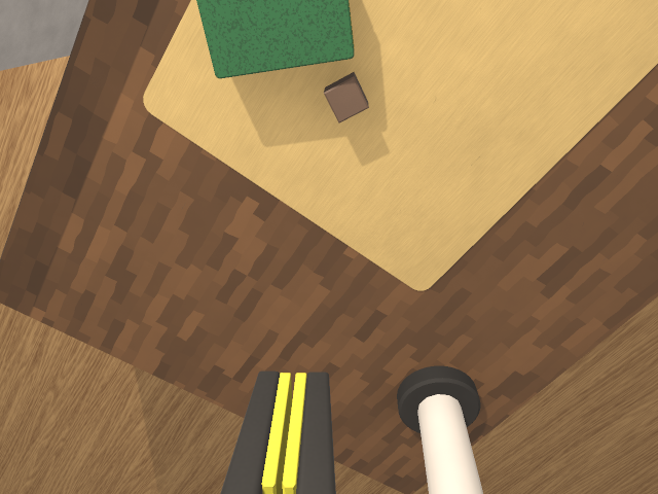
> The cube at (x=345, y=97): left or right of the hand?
right
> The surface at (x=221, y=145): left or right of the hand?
left
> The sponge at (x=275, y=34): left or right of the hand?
left
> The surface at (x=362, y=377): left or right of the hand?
right
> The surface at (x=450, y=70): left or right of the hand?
right
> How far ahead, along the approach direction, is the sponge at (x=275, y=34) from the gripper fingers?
roughly 10.8 inches
